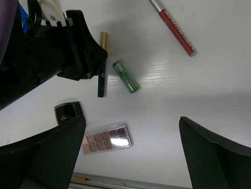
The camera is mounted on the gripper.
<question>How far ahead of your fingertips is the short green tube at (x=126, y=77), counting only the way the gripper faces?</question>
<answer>16 cm</answer>
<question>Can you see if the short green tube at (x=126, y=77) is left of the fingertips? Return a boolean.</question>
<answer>true</answer>
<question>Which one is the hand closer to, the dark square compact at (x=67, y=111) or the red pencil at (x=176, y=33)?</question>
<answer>the red pencil</answer>
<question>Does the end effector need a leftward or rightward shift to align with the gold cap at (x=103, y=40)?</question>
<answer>left</answer>
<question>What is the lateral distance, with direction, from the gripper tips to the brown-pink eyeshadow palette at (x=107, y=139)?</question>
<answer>left by 6 cm</answer>
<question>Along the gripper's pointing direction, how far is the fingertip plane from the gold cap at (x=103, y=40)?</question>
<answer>22 cm</answer>
